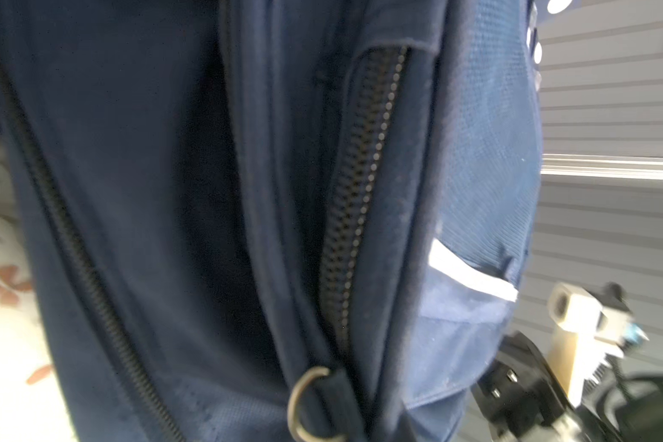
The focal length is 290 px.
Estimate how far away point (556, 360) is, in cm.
26.4
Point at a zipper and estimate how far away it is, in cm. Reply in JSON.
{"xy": [353, 212], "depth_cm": 6.9}
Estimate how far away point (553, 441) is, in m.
0.23
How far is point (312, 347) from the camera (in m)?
0.08
